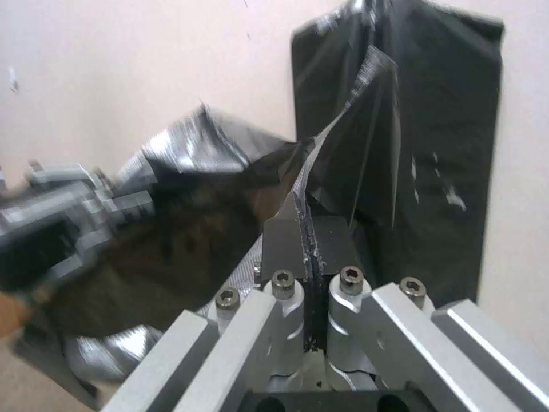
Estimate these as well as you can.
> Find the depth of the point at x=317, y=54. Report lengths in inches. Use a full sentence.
The camera sees the point at x=317, y=54 at a depth of 17.6 inches.
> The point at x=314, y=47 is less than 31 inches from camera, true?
yep
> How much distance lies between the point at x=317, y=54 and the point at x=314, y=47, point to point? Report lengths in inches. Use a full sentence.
The direct distance between the point at x=317, y=54 and the point at x=314, y=47 works out to 0.4 inches.
